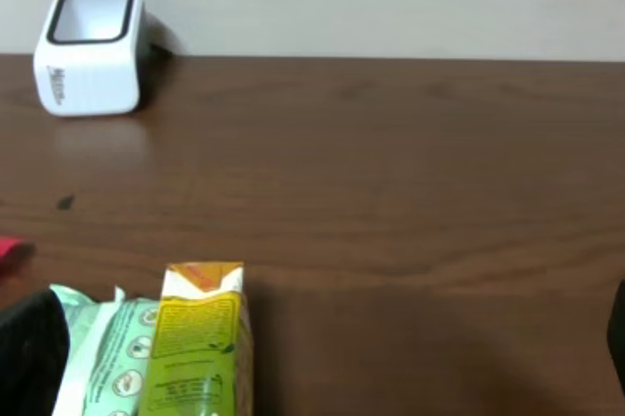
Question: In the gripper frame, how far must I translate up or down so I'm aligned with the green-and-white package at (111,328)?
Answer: 4.6 inches down.

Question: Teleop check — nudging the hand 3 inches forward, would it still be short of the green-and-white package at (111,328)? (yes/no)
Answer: Yes.

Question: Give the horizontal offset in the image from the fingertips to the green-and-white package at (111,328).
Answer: 4.1 inches left.

